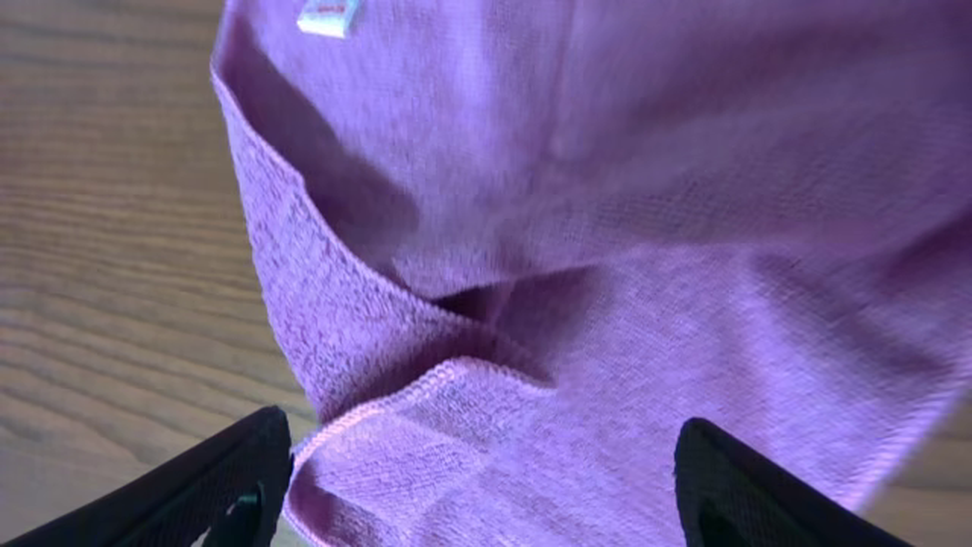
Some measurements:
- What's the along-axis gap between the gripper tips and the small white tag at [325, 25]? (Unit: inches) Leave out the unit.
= 5.9
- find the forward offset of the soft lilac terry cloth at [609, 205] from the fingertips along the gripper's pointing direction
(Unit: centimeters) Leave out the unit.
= 7.8
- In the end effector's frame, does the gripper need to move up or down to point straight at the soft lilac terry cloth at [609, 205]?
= up
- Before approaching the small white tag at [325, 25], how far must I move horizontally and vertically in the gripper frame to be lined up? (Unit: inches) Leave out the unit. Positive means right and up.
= [-2.5, 3.1]
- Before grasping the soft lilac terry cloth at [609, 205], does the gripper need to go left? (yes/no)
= No.
